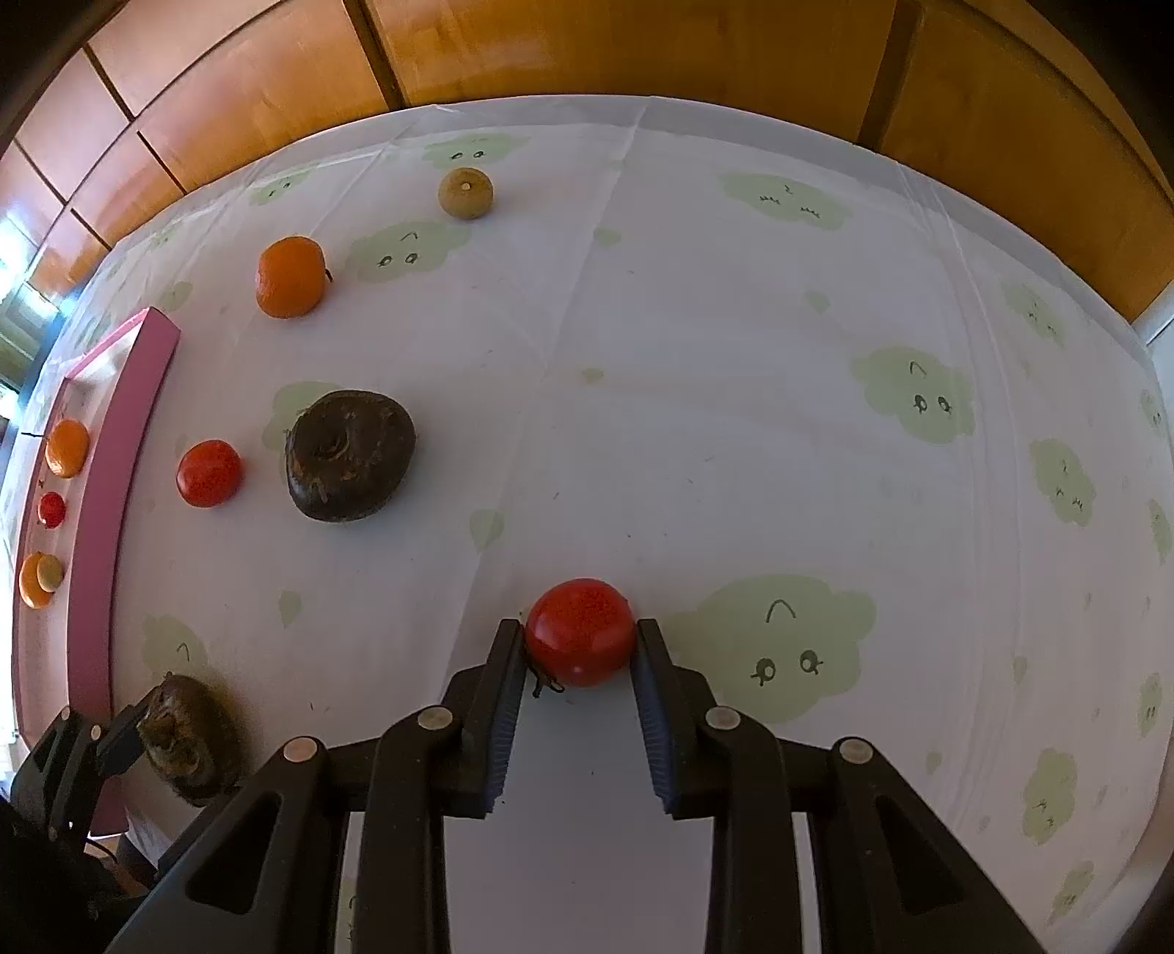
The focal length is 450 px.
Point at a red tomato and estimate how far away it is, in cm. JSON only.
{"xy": [580, 630], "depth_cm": 10.5}
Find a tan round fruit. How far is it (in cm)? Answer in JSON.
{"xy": [467, 190], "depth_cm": 15.9}
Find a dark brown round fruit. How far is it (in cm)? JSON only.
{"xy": [348, 448], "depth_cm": 12.2}
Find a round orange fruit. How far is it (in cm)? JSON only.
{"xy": [291, 269], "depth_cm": 14.5}
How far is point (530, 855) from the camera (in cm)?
10.4
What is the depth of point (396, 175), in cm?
19.5
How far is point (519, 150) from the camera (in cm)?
19.0
